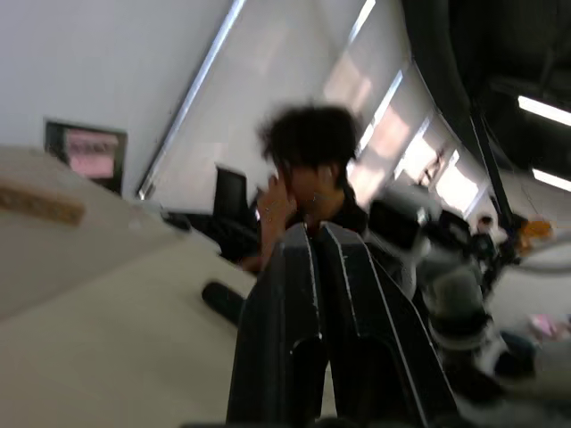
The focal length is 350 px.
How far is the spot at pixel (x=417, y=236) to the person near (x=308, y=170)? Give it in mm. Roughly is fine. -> roughly 609 mm
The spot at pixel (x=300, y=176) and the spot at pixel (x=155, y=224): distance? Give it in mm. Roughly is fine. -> roughly 361 mm
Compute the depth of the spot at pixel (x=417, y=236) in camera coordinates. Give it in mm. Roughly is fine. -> roughly 264 mm
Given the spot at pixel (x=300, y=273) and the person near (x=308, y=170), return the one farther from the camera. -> the person near (x=308, y=170)
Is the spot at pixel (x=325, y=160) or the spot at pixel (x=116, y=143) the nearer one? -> the spot at pixel (x=325, y=160)
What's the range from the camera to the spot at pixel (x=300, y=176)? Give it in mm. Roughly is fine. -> roughly 865 mm
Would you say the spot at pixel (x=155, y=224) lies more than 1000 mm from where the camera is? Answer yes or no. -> no
